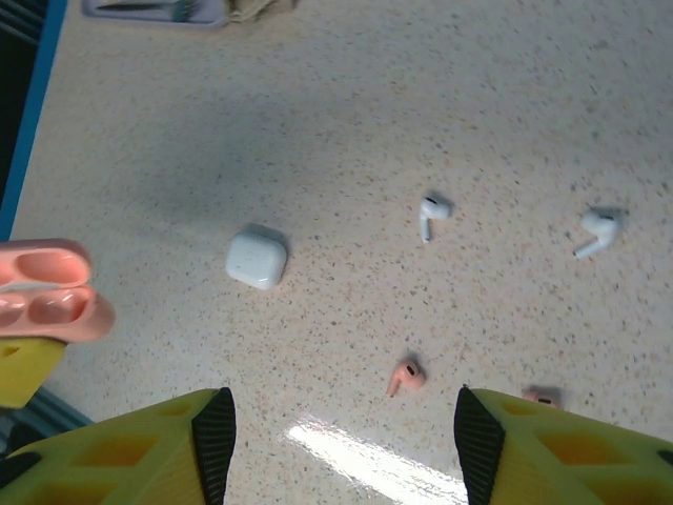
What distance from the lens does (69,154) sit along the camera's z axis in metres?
0.557

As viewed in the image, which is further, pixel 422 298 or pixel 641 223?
pixel 422 298

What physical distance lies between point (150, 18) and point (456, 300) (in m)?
0.495

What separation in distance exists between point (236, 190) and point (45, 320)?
248mm

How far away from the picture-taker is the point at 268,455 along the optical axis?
0.349 meters

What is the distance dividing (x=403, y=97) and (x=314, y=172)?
9.7 centimetres

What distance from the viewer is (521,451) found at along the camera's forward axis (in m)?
0.062

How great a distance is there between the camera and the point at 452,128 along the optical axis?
311 millimetres

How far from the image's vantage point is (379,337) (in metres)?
0.317

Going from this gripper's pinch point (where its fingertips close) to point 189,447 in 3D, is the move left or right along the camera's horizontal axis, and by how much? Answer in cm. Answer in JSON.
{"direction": "left", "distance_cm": 2.6}

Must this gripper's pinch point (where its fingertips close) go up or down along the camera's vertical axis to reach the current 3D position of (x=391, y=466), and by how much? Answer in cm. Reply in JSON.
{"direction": "down", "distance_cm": 11.9}

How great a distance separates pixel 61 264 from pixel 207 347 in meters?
0.239

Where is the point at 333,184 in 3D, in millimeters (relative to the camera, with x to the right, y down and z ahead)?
(-4, -62, 353)

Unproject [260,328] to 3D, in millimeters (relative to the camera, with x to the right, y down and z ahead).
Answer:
(-70, 65, 370)

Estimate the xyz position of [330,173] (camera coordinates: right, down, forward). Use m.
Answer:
(-0.006, -0.072, 0.356)

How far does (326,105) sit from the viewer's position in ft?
1.206

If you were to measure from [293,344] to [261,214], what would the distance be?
0.409 feet

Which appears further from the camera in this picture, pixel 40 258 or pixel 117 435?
pixel 40 258

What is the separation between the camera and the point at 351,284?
0.333m

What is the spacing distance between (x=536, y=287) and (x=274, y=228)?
221mm

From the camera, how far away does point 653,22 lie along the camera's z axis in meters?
0.259

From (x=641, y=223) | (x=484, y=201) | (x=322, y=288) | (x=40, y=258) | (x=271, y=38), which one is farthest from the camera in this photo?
(x=271, y=38)

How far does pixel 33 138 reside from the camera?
0.621 meters

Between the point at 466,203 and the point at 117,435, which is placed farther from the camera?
the point at 466,203

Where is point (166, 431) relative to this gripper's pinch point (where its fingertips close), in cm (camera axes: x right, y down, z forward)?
(-3.0, -0.5, -2.4)

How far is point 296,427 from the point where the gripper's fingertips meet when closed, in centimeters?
27.2

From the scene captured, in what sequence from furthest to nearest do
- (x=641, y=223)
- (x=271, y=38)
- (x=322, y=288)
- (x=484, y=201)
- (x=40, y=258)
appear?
(x=271, y=38), (x=322, y=288), (x=484, y=201), (x=641, y=223), (x=40, y=258)
